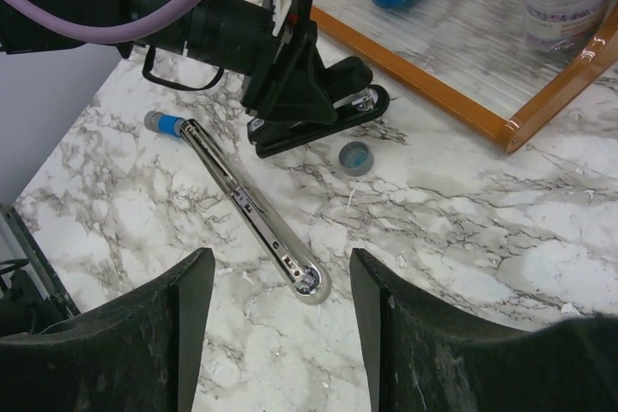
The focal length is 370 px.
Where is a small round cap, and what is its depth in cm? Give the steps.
Location: (356, 156)
Opposite edges: (347, 144), (364, 173)
Size in the image = √((364 − 347)² + (173 − 144)²) = 34 px
Actual size ≈ 3.5 cm
Distance from the camera = focal length × actual size ÷ size in the image = 370 × 3.5 ÷ 34 = 38.1 cm
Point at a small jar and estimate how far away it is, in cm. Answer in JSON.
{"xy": [563, 21], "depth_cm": 28.4}
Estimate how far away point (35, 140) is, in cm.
65.8
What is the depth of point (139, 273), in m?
0.455
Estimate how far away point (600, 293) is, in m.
0.259
